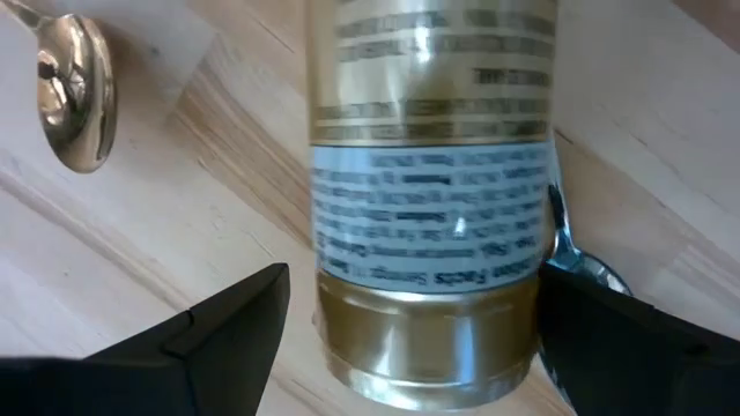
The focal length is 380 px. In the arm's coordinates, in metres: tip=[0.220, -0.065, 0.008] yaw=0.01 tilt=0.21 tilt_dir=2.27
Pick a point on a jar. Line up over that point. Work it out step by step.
Jar: at (430, 184)
Spot straight below the gripper: (407, 276)
Offset right in the picture: about 0.005 m
Offset up in the picture: about 0.031 m
Picture right, in the arm's axes = (cos(yaw), sin(yaw)) = (cos(0.01), sin(0.01)) = (1.000, 0.010)
Picture up, in the arm's axes = (-sin(yaw), cos(yaw)) = (-0.010, 1.000)
Move = offset right * picture right + offset up * picture up = 0.005 * (1.000, 0.010) + 0.031 * (-0.010, 1.000) = (0.005, 0.031) m
Target = tip + move = (0.220, -0.065) + (0.005, 0.031) = (0.225, -0.034) m
Distance to move = sqrt(0.005^2 + 0.031^2) = 0.031 m
Lined up before the move (within 0.02 m)? 0.031 >= 0.02, so no
